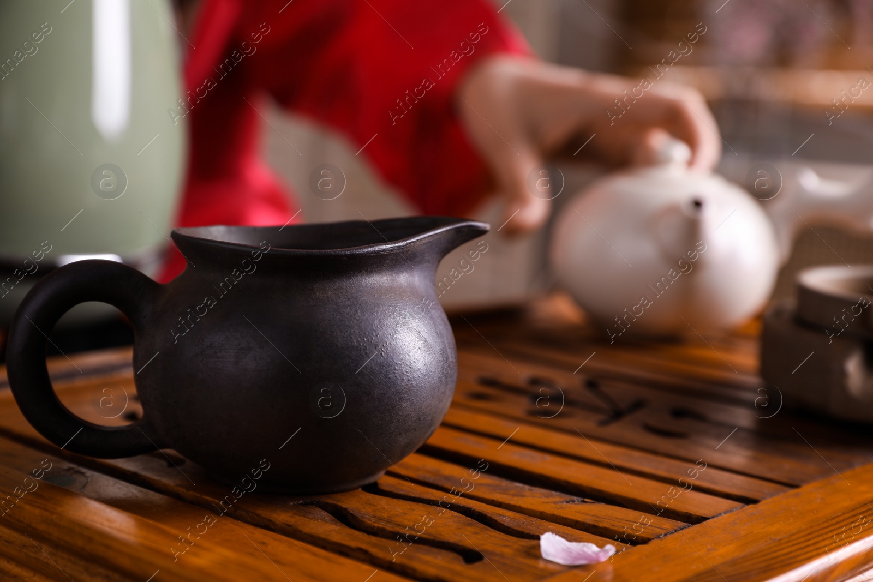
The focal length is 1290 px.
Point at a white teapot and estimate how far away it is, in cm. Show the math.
Pixel: (666, 250)
Edge pixels: (551, 244), (778, 257)
Apparent size = √((778 − 551)² + (257 − 244)²) = 227 px
True size ≈ 9.8 cm
Depth = focal length × true size ÷ apparent size = 1290 × 9.8 ÷ 227 = 55.7 cm
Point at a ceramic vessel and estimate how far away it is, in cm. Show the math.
Pixel: (265, 350)
Edge pixels: (11, 375), (450, 333)
Apparent size = √((450 − 11)² + (375 − 333)²) = 441 px
True size ≈ 12.2 cm
Depth = focal length × true size ÷ apparent size = 1290 × 12.2 ÷ 441 = 35.7 cm
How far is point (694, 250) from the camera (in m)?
0.54
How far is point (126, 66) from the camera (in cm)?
53.3
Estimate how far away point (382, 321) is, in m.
0.36
